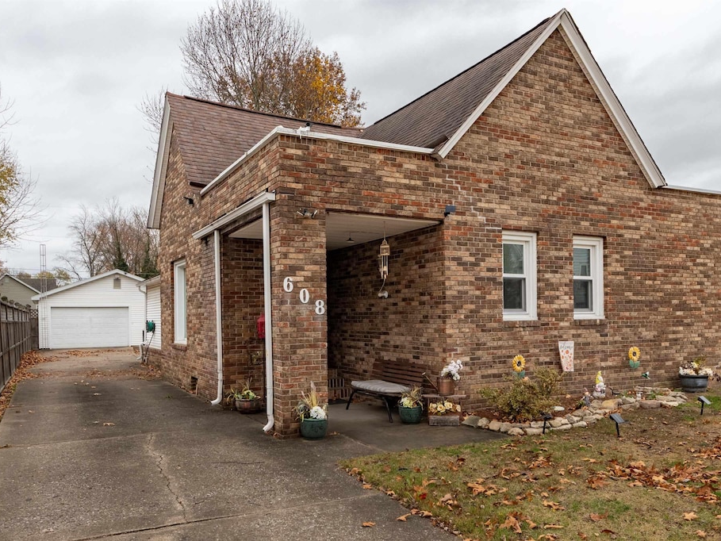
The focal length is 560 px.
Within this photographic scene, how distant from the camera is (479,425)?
8238 millimetres

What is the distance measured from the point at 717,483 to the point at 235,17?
26507 mm

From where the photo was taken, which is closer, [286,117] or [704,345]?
[704,345]

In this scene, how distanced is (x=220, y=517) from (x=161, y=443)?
3.04 meters

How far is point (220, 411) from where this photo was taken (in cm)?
992

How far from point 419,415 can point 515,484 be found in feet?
10.1

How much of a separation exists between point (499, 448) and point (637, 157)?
22.7ft

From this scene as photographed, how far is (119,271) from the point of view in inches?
1166

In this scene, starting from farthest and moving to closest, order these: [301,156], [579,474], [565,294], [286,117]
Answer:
[286,117] > [565,294] > [301,156] > [579,474]

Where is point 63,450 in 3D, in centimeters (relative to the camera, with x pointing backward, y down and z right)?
(-738, 234, -386)

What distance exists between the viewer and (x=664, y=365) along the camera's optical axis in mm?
10943

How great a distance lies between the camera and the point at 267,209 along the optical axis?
8.06 meters

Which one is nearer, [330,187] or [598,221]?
[330,187]

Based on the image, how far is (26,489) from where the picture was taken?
5807 millimetres

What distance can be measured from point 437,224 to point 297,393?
345 cm

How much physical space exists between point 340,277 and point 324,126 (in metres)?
6.08

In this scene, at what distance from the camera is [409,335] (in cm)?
963

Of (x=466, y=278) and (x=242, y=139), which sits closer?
(x=466, y=278)

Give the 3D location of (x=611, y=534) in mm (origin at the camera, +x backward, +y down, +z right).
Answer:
(-4394, 2075, 1979)

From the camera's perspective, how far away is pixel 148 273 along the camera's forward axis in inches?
1681

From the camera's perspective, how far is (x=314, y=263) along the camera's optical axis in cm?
803

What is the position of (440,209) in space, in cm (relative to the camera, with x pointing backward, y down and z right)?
(-889, -96, 127)

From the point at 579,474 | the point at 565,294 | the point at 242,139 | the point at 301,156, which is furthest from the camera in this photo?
the point at 242,139
